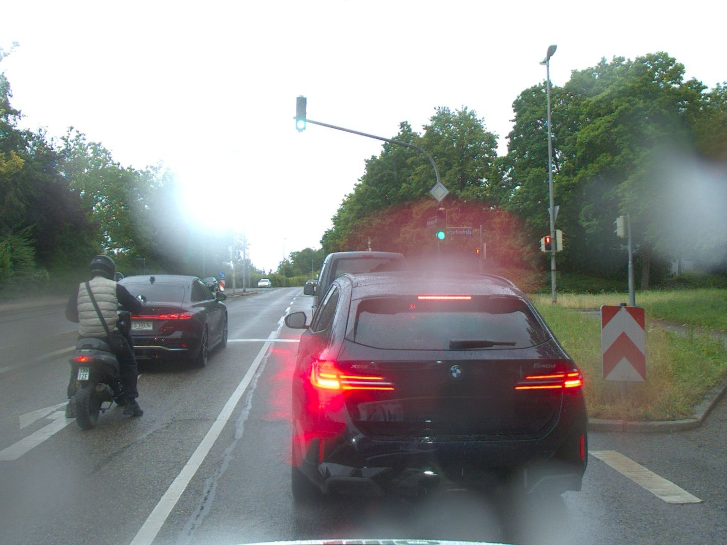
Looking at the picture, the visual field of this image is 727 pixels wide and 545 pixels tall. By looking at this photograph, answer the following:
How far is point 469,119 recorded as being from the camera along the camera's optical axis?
6093cm

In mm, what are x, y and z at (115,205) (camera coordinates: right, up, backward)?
(-23272, 5992, -68117)

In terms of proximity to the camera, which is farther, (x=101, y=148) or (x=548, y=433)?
(x=101, y=148)

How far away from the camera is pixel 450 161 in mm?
59429

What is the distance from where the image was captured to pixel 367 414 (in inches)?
163

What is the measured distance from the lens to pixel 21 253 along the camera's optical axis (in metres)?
35.5

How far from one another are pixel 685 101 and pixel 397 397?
144 ft

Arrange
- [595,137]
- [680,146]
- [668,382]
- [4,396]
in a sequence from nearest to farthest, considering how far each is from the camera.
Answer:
[668,382] < [4,396] < [680,146] < [595,137]

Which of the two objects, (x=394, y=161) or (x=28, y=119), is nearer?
(x=28, y=119)

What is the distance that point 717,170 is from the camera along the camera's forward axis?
18020 millimetres

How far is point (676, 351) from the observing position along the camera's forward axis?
9503 mm

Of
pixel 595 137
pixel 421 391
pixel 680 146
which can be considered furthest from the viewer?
pixel 595 137

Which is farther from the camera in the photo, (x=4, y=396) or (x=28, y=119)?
(x=28, y=119)

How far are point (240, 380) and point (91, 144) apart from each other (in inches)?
2626

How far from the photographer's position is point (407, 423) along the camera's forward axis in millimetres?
4161

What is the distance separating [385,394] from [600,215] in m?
42.9

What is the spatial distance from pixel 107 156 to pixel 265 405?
68885 millimetres

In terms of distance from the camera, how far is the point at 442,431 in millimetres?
4159

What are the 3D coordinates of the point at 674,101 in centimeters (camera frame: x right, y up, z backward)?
(1768, 924, -4211)

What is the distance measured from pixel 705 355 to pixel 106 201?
72.2 metres

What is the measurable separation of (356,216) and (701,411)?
65.3 m

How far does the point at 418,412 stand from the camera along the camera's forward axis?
4.11 metres

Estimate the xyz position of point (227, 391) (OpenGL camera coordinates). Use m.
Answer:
(-1.77, -1.47, -9.48)
